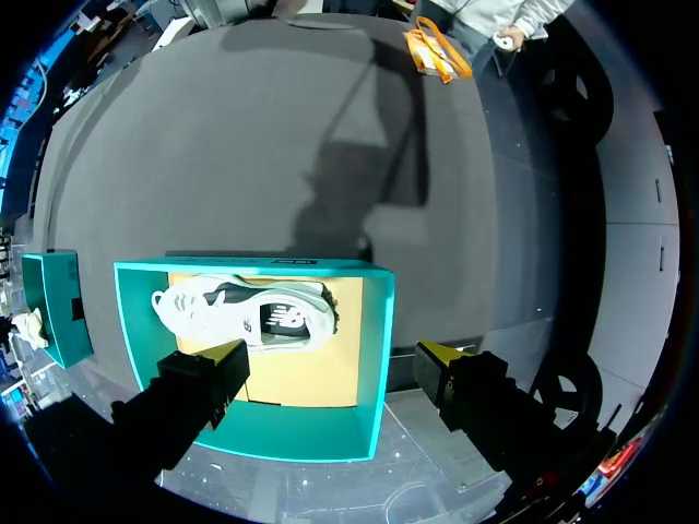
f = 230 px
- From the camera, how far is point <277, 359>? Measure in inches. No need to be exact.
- About 15 in.
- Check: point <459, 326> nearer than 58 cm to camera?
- Yes.
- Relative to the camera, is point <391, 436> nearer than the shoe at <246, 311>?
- No.
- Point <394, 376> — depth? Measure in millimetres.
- About 397 mm.
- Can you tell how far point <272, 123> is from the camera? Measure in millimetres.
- About 341 mm.
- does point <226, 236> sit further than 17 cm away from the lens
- Yes.
